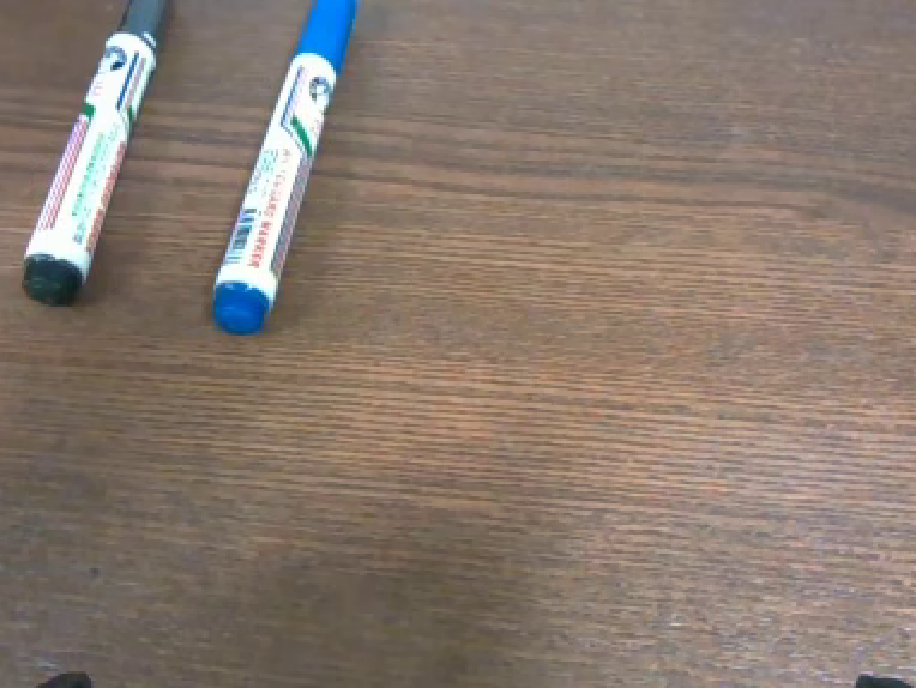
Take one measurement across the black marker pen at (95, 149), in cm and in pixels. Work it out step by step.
True size ≈ 1.6 cm
Edge pixels: (68, 140), (122, 158)
Size in the image = √((122 − 68)² + (158 − 140)²) = 57 px
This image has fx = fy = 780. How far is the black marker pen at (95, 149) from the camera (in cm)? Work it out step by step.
Distance from the camera = focal length × true size ÷ size in the image = 780 × 1.6 ÷ 57 = 21.9 cm
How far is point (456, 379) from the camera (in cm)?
21.1
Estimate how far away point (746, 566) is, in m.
0.187
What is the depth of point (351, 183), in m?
0.244
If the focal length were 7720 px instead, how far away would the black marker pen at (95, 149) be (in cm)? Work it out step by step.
Distance from the camera = focal length × true size ÷ size in the image = 7720 × 1.6 ÷ 57 = 216.7 cm
